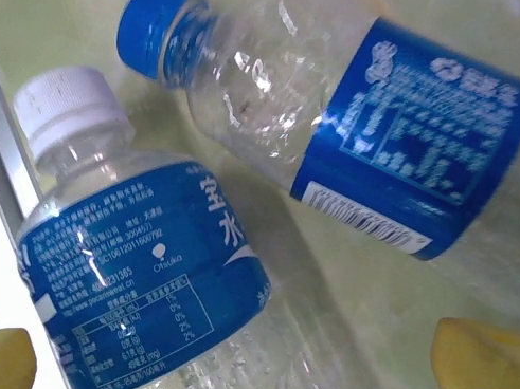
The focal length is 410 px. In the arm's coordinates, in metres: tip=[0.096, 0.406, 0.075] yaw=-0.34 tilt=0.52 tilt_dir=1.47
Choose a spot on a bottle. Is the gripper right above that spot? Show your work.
Bottle: at (387, 129)
Going straight down, the gripper lands at: (234, 337)
Gap right in the image ≈ 0.037 m
Gap up in the image ≈ 0.048 m
Image right, in the arm's axes = (cos(yaw), sin(yaw)) = (cos(-0.34), sin(-0.34)) = (0.943, -0.333)
Image up, in the arm's axes = (-sin(yaw), cos(yaw)) = (0.333, 0.943)
Move = gap right * image right + gap up * image up = 0.037 * (0.943, -0.333) + 0.048 * (0.333, 0.943) = (0.051, 0.033) m
New position = tip + move = (0.096, 0.406) + (0.051, 0.033) = (0.147, 0.439) m
Length of the move = sqrt(0.051^2 + 0.033^2) = 0.061 m
Lined up (within 0.02 m)? 0.061 >= 0.02, so no
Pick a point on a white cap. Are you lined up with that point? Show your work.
White cap: at (65, 102)
Going straight down, the gripper lands at: (234, 337)
Gap right in the image ≈ -0.049 m
Gap up in the image ≈ 0.063 m
Image right, in the arm's axes = (cos(yaw), sin(yaw)) = (cos(-0.34), sin(-0.34)) = (0.943, -0.333)
Image up, in the arm's axes = (-sin(yaw), cos(yaw)) = (0.333, 0.943)
Move = gap right * image right + gap up * image up = -0.049 * (0.943, -0.333) + 0.063 * (0.333, 0.943) = (-0.025, 0.076) m
New position = tip + move = (0.096, 0.406) + (-0.025, 0.076) = (0.071, 0.482) m
Length of the move = sqrt((-0.025)^2 + 0.076^2) = 0.080 m
Lined up (within 0.02 m)? 0.080 >= 0.02, so no
